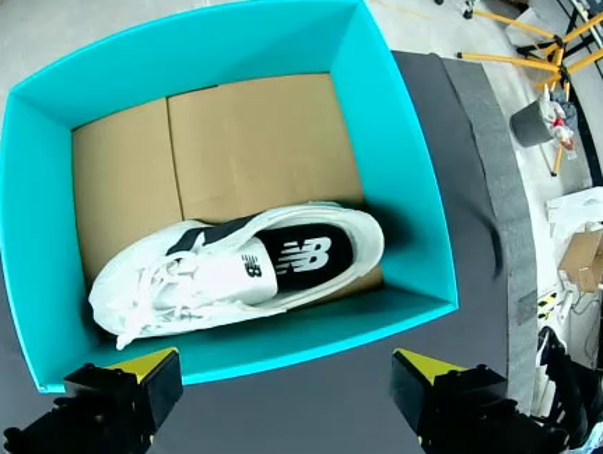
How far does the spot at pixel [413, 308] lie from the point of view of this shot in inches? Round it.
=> 9
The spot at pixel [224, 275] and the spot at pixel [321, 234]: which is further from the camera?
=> spot at pixel [321, 234]
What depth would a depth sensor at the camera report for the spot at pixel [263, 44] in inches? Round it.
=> 10
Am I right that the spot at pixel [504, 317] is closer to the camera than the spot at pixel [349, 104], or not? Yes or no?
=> No
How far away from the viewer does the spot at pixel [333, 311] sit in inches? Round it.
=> 11
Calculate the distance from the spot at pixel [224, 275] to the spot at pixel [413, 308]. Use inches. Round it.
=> 6
